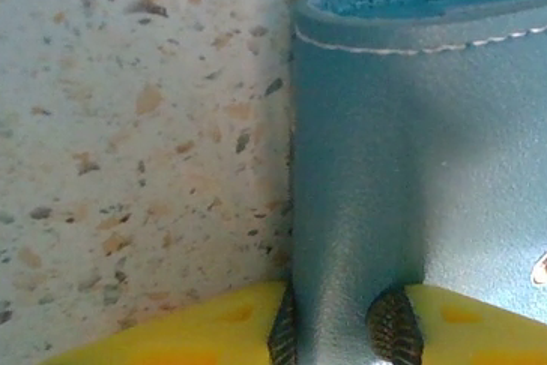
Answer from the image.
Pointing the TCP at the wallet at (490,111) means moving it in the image up.
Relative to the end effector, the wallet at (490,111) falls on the right.
